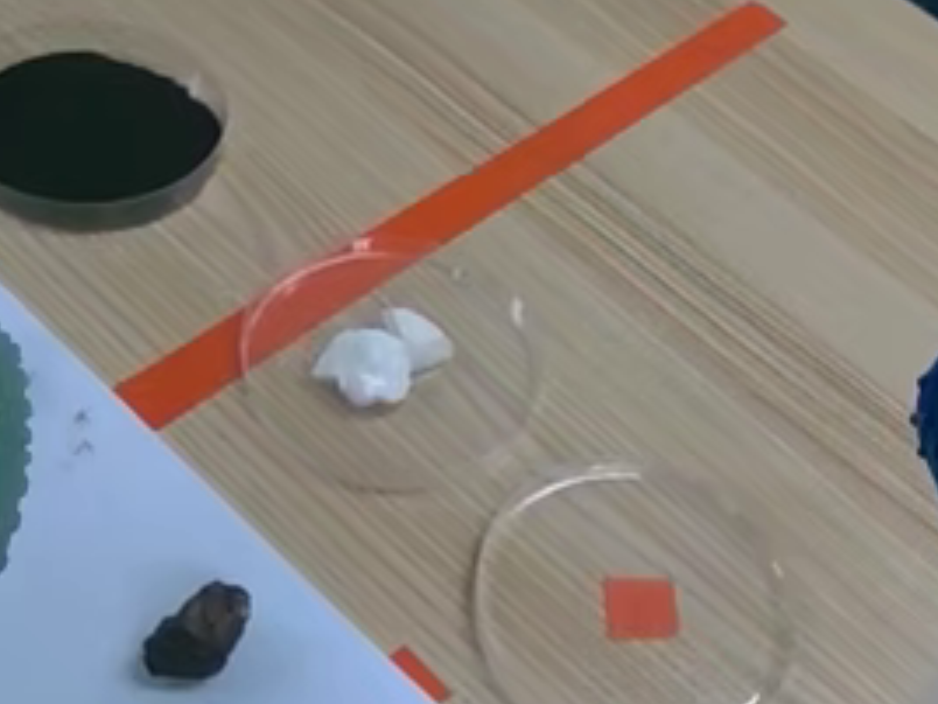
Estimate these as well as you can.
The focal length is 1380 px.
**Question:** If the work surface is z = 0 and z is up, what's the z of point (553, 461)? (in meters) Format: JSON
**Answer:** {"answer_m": 0.000}

